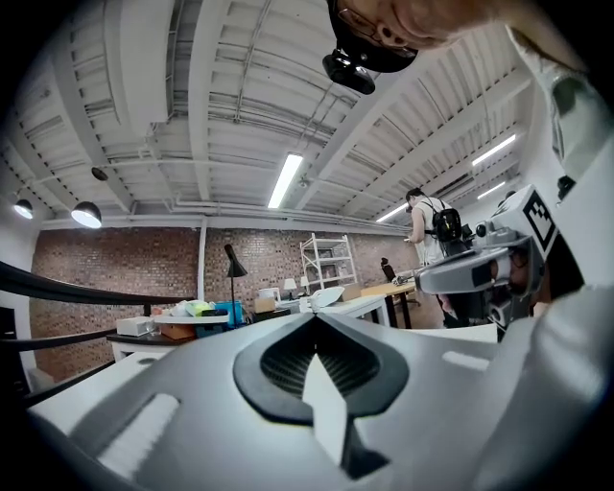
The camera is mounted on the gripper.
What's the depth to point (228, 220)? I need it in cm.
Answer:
About 292.5 centimetres
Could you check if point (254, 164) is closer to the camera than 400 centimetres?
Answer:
Yes
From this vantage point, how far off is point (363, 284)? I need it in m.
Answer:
About 4.086 metres
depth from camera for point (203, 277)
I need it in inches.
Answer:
About 91.9 inches
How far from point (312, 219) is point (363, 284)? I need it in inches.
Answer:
About 95.5 inches
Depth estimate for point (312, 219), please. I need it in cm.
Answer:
About 371.3 centimetres
